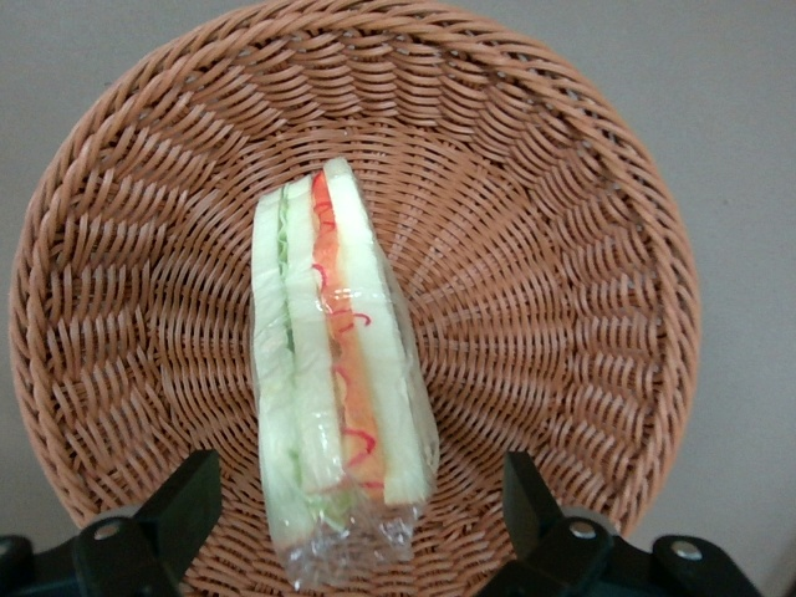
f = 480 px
Please tell me if, in the camera image, the end effector must shift up or down to be aimed at the basket at (534, 248). up
Please tell me if, in the camera image, the end effector must shift up or down to be aimed at the sandwich at (331, 374). up
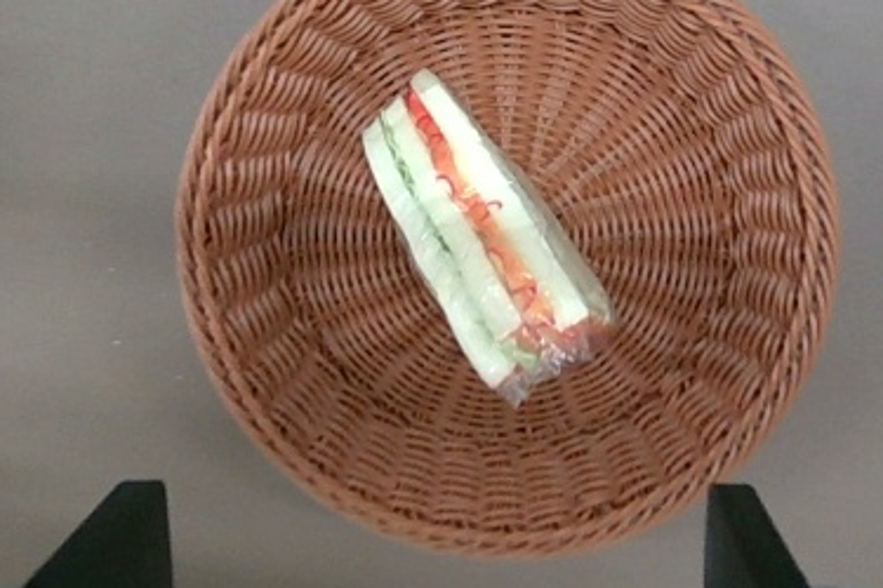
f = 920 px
Please tell me if, in the camera image, the end effector must shift up or down to be aimed at the basket at (695, 97). up
